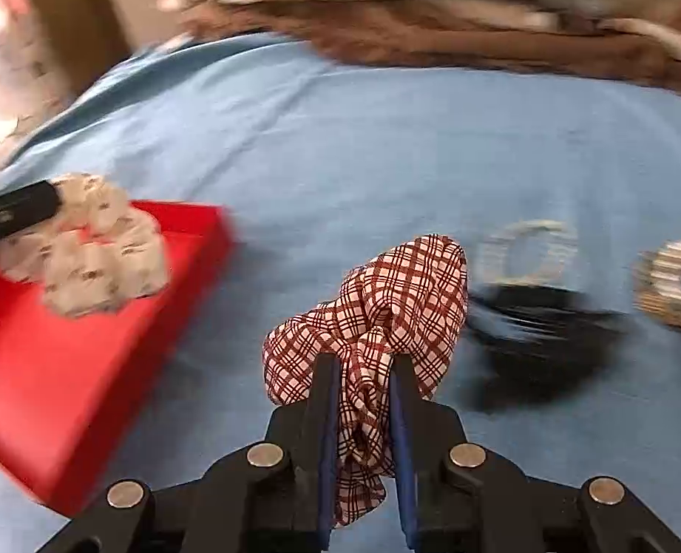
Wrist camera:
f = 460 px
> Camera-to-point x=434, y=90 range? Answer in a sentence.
I'd estimate 45 centimetres.
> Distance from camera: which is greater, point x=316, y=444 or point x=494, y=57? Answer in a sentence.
The more distant is point x=494, y=57.
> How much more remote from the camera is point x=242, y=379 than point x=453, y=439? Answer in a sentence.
Point x=242, y=379 sits 18 centimetres further back.
